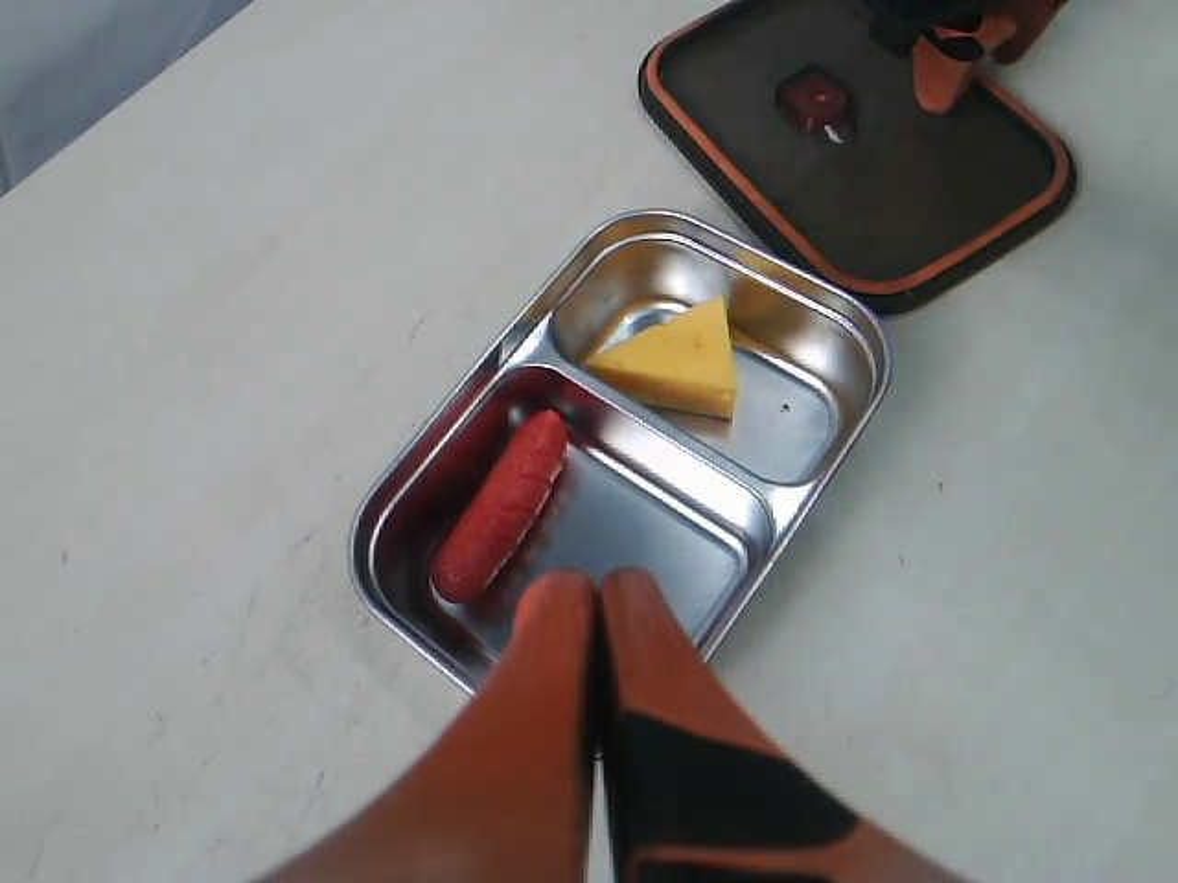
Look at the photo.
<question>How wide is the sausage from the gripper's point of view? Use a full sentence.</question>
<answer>To grasp the sausage, the gripper must open about 3.0 centimetres.</answer>
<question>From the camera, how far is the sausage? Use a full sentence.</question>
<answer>The sausage lies at roughly 39.8 centimetres from the camera.</answer>
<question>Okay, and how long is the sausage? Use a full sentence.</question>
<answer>The maximum extent of the sausage is roughly 9.6 centimetres.</answer>
